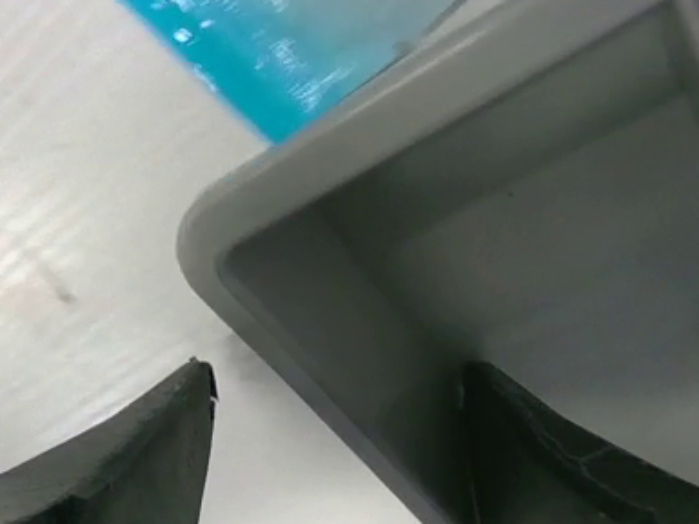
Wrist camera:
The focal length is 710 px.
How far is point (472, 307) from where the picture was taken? 0.140 meters
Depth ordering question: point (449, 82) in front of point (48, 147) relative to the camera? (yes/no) yes
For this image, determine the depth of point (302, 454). 0.175 meters
